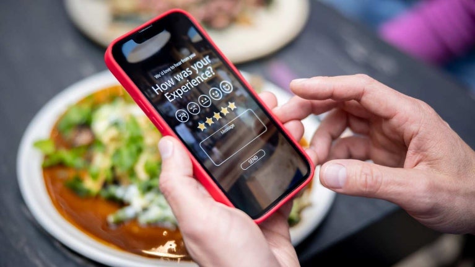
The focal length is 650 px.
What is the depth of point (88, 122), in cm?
50.1
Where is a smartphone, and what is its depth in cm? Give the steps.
Position in the image: (209, 113)
Edge pixels: (135, 30), (287, 199)
Apparent span = sqrt((287 - 135)^2 + (199 - 30)^2) = 227 px
Physical span ≈ 14.1 cm
Depth = focal length * physical span / apparent span = 650 * 14.1 / 227 = 40.4 cm
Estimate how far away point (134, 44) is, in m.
0.393
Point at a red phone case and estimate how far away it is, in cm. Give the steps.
Position in the image: (169, 132)
Edge pixels: (115, 39), (284, 202)
Apparent span = sqrt((284 - 115)^2 + (202 - 39)^2) = 235 px
Physical span ≈ 14.0 cm
Depth = focal length * physical span / apparent span = 650 * 14.0 / 235 = 38.7 cm
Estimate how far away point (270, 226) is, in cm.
41.4
